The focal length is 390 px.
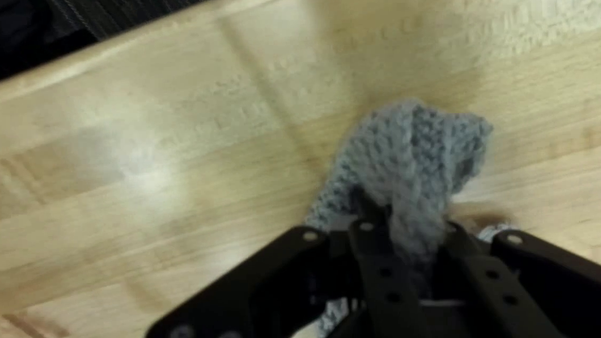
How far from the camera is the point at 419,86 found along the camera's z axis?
14.6 cm

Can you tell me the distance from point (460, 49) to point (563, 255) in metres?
0.076

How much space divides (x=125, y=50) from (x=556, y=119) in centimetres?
16.6

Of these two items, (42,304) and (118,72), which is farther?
(42,304)

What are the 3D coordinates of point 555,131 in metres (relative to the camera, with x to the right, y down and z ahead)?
(0.102, -0.015, 0.152)

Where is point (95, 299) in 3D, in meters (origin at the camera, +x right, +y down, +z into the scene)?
(-0.108, 0.069, 0.210)

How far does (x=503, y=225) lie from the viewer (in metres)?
0.173

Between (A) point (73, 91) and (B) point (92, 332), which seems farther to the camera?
(B) point (92, 332)

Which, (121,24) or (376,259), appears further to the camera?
(121,24)

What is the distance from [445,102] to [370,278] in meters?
0.086

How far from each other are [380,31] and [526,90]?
61 mm

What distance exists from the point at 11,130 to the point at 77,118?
0.030m

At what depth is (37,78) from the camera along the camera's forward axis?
154 millimetres

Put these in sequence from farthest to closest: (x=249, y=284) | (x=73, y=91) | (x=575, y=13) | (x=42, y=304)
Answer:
(x=42, y=304) → (x=73, y=91) → (x=575, y=13) → (x=249, y=284)

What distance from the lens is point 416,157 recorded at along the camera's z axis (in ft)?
0.431

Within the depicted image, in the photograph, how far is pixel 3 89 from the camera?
15.7 centimetres

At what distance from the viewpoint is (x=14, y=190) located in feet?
0.586

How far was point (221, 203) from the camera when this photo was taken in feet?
0.577

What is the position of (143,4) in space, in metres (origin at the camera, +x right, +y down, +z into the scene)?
(-0.422, -0.445, 1.069)

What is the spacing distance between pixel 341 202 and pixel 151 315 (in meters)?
0.131

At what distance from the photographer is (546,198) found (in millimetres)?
167

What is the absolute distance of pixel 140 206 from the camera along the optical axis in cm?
17.9

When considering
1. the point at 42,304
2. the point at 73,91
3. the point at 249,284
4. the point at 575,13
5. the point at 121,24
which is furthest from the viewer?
the point at 121,24
